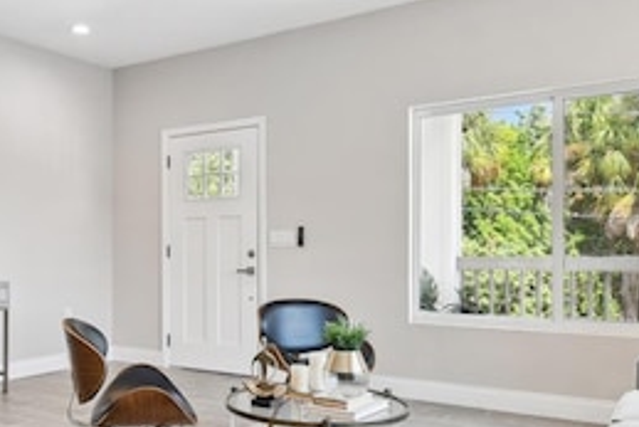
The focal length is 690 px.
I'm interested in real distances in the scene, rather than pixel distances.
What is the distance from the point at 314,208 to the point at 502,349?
165 centimetres

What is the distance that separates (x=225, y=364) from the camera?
19.1 feet

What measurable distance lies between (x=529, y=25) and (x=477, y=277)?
5.45 feet

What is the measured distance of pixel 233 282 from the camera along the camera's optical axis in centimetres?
580

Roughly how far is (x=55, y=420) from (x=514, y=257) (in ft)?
10.4

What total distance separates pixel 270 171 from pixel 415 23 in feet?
4.98

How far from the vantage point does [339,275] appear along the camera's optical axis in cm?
533

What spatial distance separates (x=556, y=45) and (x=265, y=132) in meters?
2.12

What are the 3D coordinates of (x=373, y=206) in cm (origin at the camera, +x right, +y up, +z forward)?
(34, 4, 523)

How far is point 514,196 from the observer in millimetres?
5011

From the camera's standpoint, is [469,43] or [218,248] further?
[218,248]

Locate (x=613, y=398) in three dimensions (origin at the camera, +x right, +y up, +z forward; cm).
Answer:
(167, -111, 450)

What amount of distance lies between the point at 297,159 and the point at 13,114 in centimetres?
233

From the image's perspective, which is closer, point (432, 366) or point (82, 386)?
point (82, 386)

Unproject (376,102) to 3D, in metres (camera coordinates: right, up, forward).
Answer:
(0.36, 0.80, 5.27)

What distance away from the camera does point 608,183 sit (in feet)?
15.6

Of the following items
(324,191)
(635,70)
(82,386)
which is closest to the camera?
(82,386)

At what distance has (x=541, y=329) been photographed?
4732 mm

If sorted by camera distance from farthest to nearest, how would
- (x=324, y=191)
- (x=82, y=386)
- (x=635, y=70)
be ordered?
1. (x=324, y=191)
2. (x=635, y=70)
3. (x=82, y=386)

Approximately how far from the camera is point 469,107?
16.6 ft

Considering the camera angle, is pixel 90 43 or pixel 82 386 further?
pixel 90 43

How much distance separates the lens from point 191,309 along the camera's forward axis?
5.96 m

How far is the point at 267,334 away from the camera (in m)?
4.00
